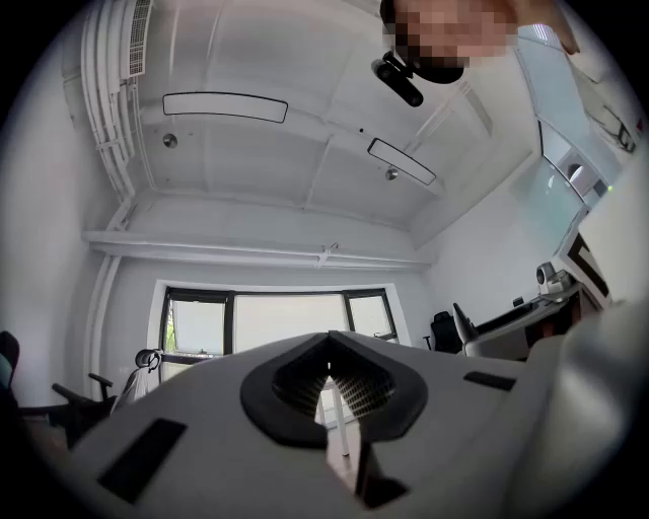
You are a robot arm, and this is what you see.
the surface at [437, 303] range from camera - 106.1 inches
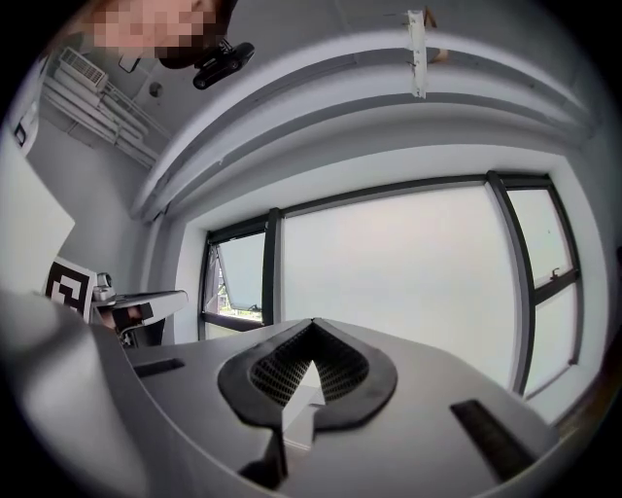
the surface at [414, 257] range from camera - 29.2 inches
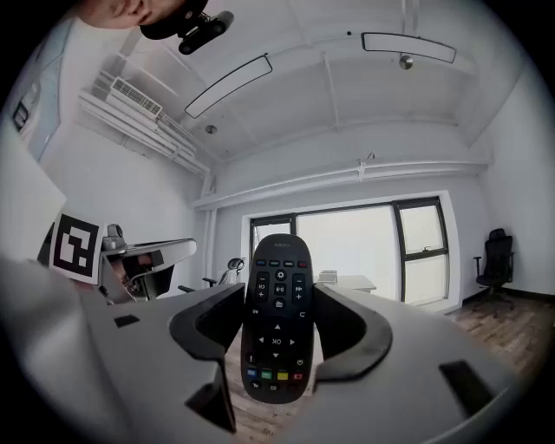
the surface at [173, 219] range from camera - 83.5 inches
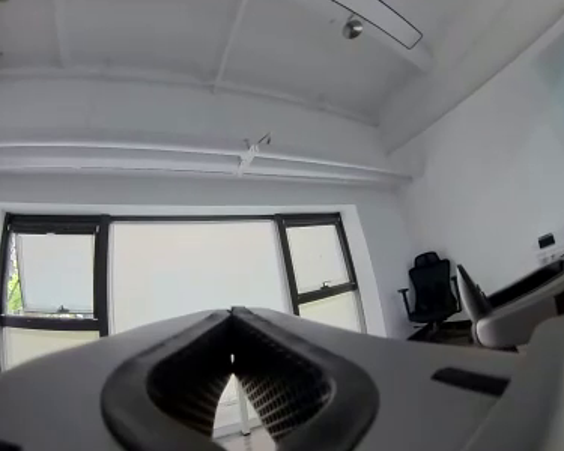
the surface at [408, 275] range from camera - 112.1 inches
